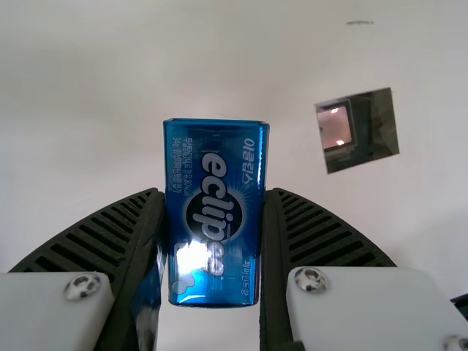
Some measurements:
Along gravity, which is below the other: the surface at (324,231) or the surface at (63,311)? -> The surface at (324,231).
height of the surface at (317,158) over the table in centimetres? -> 0.0 centimeters.
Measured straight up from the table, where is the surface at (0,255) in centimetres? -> 0.0 centimeters.
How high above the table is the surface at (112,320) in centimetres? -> 16.4 centimeters.
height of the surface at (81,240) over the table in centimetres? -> 13.7 centimeters.
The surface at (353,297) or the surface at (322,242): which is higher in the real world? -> The surface at (353,297).
